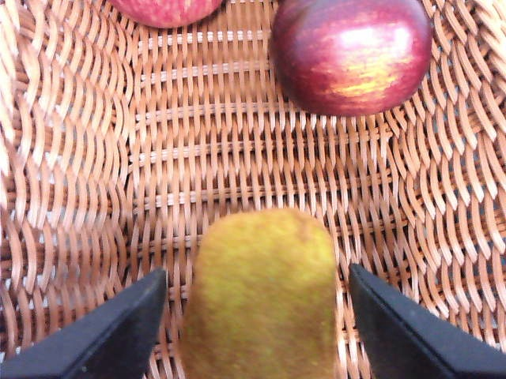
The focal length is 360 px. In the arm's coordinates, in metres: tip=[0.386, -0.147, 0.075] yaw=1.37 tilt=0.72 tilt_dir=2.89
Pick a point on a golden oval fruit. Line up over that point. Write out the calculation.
Golden oval fruit: at (262, 297)
Going straight down, the gripper lands at: (261, 276)
Error right in the image ≈ -0.001 m
Error up in the image ≈ -0.007 m
Image right, in the arm's axes = (cos(yaw), sin(yaw)) = (cos(1.37), sin(1.37)) = (0.199, 0.980)
Image up, in the arm's axes = (-sin(yaw), cos(yaw)) = (-0.980, 0.199)
Move = error right × image right + error up × image up = -0.001 × (0.199, 0.980) + (-0.007) × (-0.980, 0.199) = (0.007, -0.002) m
Target = tip + move = (0.386, -0.147) + (0.007, -0.002) = (0.393, -0.149) m
Length of the move = √(0.007² + (-0.002)²) = 0.007 m
Lined up before the move (within 0.02 m)? 0.007 < 0.02, so yes
